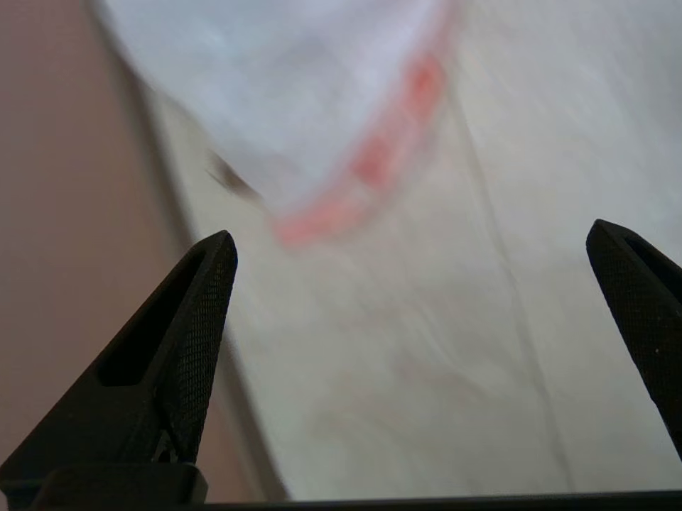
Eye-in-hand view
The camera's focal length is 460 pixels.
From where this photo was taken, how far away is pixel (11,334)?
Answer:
33.8cm
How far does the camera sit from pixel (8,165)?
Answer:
36.3cm
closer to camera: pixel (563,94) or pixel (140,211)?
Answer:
pixel (563,94)
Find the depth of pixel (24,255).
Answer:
35.8cm
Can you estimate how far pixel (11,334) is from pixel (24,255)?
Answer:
6.0cm
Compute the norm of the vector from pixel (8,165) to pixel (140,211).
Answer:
11.9cm
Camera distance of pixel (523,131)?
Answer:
39.2cm
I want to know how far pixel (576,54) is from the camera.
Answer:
37.2cm
